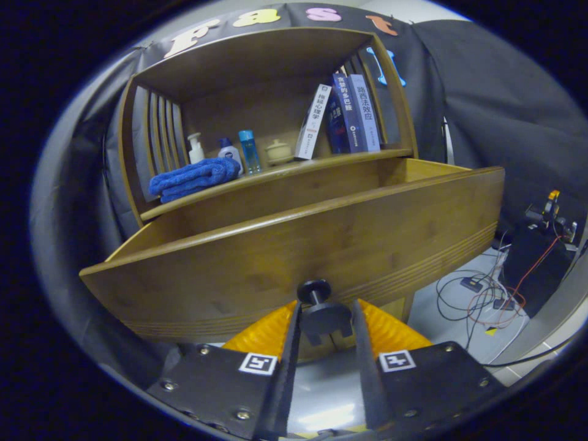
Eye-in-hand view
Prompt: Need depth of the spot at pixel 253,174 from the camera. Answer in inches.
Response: 15.7 inches

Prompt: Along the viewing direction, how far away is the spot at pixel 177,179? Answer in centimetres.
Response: 32.9 centimetres

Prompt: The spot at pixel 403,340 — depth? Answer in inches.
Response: 2.8 inches

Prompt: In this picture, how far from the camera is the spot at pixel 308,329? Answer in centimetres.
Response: 11.6 centimetres

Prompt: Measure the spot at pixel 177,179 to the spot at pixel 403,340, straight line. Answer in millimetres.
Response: 410 millimetres

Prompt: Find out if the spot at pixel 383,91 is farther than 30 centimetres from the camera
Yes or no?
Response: Yes

